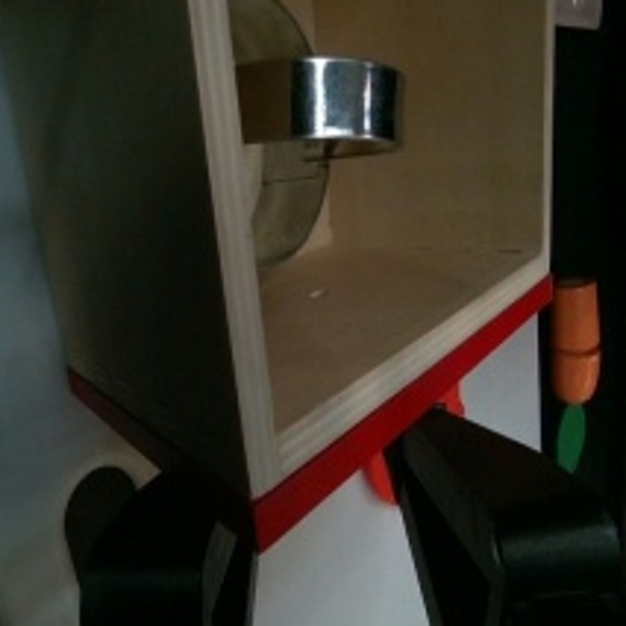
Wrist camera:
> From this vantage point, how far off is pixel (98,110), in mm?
approximately 78 mm
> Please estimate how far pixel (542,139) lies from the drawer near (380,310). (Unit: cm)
approximately 5.8 cm
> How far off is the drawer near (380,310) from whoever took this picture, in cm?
approximately 11.2 cm
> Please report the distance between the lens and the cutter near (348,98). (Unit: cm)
approximately 11.1 cm
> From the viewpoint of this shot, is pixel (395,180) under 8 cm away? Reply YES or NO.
NO
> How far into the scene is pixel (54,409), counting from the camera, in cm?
approximately 12.4 cm
